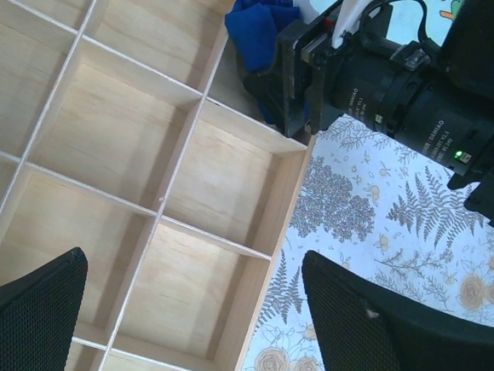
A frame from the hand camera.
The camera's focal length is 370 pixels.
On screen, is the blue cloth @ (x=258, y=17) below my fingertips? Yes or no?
No.

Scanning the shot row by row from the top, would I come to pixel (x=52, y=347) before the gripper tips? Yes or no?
No.

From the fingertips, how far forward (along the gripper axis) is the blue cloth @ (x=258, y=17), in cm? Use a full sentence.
Moving straight along its axis, the tool tip reaches the level of the blue cloth @ (x=258, y=17) after 22.6 centimetres.

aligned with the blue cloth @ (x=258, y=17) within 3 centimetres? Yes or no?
No

